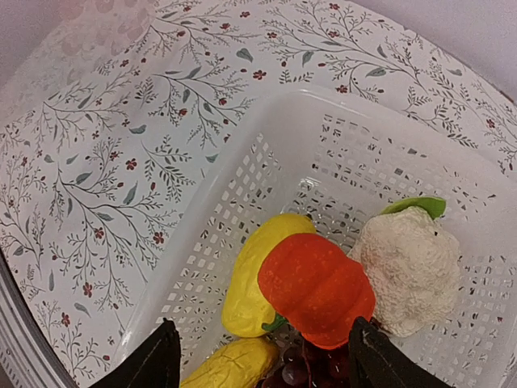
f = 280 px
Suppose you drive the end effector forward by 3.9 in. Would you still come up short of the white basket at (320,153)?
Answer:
yep
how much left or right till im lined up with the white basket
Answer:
2.2 in right
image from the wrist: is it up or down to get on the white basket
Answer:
up
